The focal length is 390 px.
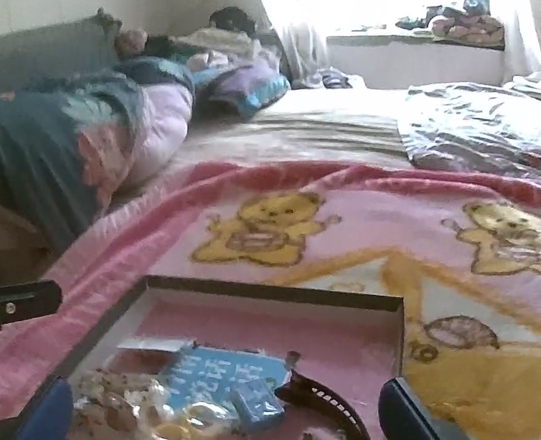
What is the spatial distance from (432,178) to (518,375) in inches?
16.90

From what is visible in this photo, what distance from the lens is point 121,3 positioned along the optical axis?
2.141 metres

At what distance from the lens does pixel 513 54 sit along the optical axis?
2.132 m

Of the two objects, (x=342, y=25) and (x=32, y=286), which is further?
(x=342, y=25)

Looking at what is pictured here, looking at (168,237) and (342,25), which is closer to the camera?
(168,237)

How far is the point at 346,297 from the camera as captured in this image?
0.372 m

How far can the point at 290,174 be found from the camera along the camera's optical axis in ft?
2.357

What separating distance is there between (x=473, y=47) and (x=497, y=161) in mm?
2160

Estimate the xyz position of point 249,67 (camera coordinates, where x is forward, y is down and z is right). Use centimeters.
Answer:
(151.0, -62.8, -7.3)

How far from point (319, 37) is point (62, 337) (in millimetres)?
2625

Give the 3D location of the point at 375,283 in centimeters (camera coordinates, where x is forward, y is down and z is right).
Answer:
(43.4, 7.1, 12.2)

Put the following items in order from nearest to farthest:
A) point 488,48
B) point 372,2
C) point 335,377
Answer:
point 335,377 → point 488,48 → point 372,2

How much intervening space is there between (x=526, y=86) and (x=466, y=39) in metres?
0.534

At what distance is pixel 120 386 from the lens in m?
0.296

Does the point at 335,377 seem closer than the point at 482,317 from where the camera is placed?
Yes

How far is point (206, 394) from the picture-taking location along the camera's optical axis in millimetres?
312

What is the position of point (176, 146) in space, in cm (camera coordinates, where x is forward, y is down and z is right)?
(95.6, -19.0, -23.5)

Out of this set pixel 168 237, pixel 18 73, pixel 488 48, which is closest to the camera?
pixel 168 237

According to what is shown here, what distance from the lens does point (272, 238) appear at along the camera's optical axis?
0.551m

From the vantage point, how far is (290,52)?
2487 millimetres

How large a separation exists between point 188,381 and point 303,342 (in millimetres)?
117

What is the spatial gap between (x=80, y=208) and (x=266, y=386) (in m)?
0.440

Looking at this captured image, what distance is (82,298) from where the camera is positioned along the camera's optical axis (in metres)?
0.479
